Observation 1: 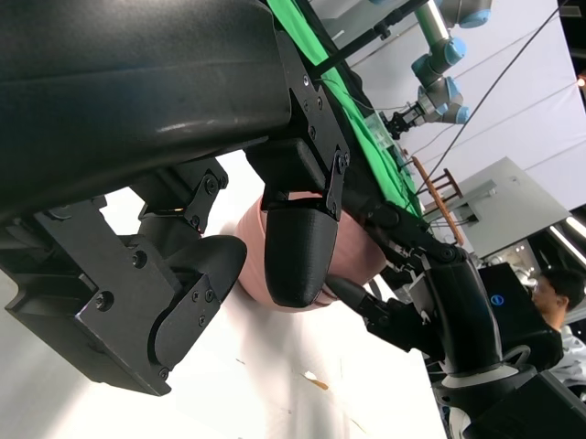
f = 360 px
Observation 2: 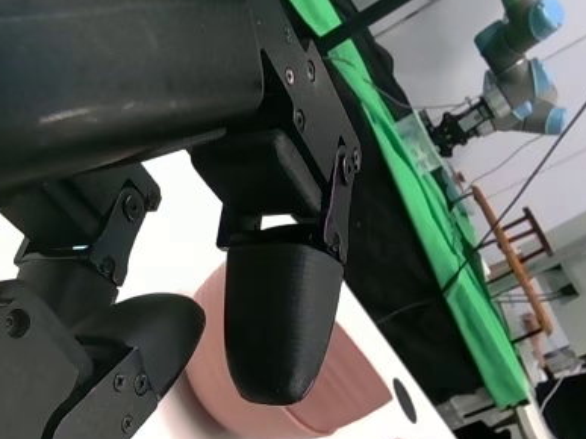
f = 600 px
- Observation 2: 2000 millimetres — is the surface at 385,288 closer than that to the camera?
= Yes.
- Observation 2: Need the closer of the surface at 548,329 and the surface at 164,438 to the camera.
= surface at 164,438
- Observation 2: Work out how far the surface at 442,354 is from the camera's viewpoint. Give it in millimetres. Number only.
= 1152
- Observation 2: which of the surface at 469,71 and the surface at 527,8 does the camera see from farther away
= surface at 469,71
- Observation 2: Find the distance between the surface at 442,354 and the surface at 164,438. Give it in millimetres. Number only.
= 943
